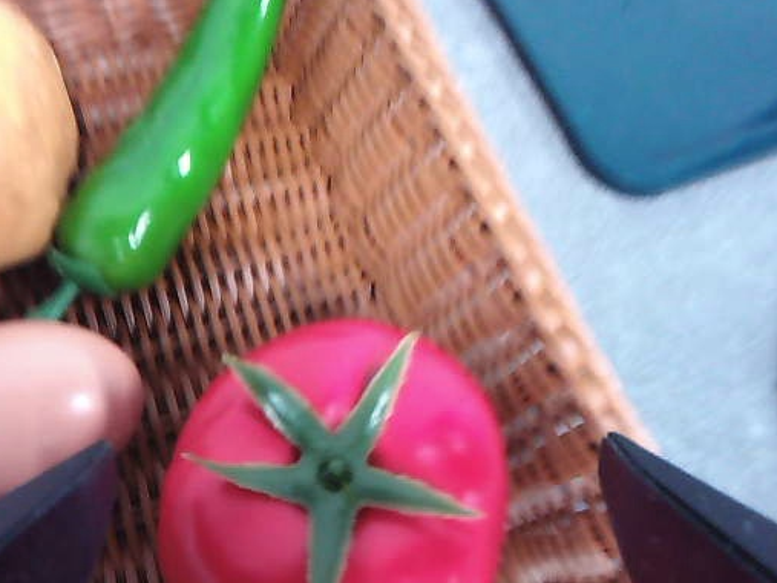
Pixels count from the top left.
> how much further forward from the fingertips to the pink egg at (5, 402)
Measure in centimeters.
Still 4.0 centimeters.
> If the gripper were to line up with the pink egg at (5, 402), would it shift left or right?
Easy: left.
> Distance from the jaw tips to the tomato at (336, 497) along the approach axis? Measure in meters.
Estimated 0.007 meters.
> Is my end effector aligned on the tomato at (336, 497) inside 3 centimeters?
yes
